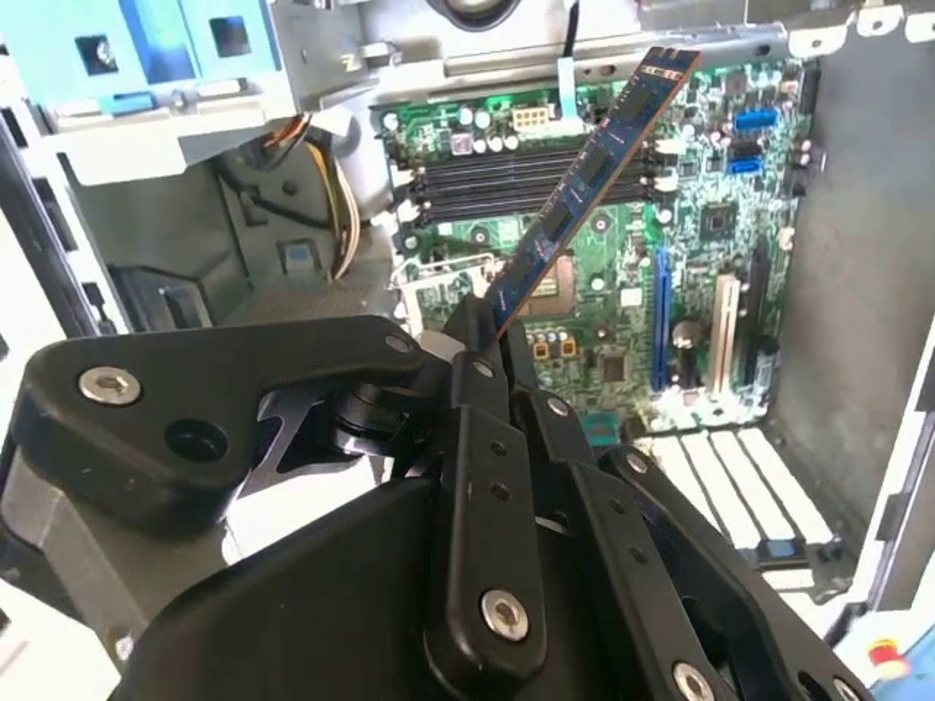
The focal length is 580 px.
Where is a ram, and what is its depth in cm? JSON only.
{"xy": [585, 183], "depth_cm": 14.2}
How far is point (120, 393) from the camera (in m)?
0.069
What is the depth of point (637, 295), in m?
0.379
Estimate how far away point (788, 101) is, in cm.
31.7
